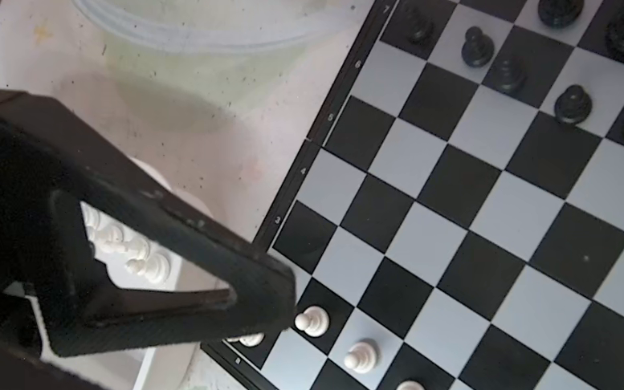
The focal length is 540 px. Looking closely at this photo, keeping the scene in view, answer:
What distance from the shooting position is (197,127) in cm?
38.8

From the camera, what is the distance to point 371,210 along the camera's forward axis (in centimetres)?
31.1

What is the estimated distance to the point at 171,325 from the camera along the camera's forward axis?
13.0cm

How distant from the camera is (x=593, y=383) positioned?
10.07 inches

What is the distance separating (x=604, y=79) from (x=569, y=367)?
0.426ft

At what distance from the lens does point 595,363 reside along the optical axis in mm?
257

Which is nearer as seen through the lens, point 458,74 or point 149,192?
point 149,192

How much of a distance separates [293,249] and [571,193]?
0.488 ft

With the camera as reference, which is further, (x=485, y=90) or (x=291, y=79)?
(x=291, y=79)

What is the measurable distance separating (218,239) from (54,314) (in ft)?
0.181

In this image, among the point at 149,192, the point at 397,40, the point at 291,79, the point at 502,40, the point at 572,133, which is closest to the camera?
the point at 149,192

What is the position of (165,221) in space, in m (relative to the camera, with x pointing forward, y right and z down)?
(0.115, -0.032, 0.006)

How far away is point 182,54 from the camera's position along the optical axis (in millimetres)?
404

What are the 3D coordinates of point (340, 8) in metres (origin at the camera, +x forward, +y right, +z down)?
(0.358, 0.016, -0.108)

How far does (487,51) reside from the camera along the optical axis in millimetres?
296

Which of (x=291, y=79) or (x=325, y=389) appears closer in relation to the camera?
(x=325, y=389)

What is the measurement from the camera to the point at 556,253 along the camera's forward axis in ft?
0.891

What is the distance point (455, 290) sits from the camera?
285mm

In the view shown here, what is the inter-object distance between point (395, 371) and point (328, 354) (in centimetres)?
4.0

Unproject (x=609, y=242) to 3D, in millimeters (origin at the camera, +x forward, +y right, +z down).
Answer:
(264, 137, 23)

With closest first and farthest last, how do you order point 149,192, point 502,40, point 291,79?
point 149,192, point 502,40, point 291,79

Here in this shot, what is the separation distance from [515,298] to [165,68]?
0.285m
